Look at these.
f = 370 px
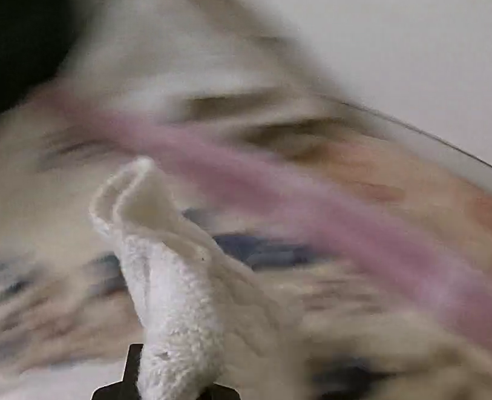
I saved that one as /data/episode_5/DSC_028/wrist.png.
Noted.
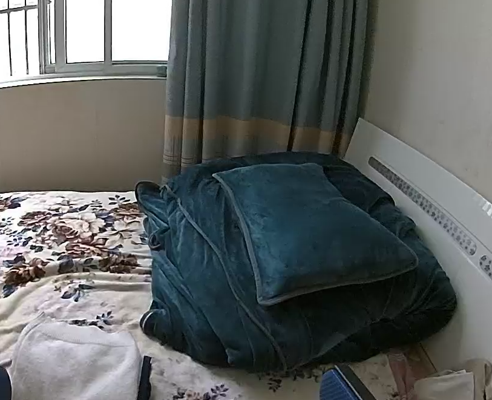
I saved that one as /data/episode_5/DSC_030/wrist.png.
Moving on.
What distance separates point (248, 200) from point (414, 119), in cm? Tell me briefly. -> The distance separating point (248, 200) and point (414, 119) is roughly 81.8 cm.
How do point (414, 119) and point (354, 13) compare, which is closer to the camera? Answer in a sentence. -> When point (414, 119) and point (354, 13) are compared by distance to the camera, the closer is point (414, 119).
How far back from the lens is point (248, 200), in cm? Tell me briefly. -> The distance from the camera to point (248, 200) is 116.8 cm.
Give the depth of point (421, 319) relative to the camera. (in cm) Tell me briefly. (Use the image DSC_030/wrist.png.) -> Point (421, 319) has a depth from the camera of 96.9 cm.
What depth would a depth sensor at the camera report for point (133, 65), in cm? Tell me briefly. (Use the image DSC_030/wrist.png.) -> Point (133, 65) is at a depth of 184.9 cm.
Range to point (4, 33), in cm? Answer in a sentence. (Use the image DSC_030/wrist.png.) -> Relative to the camera, point (4, 33) sits at a depth of 167.3 cm.
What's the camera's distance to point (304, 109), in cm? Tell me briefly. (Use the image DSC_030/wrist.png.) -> The z-distance from the camera to point (304, 109) is 180.9 cm.
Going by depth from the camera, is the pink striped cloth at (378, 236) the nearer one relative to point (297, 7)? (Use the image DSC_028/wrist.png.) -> yes
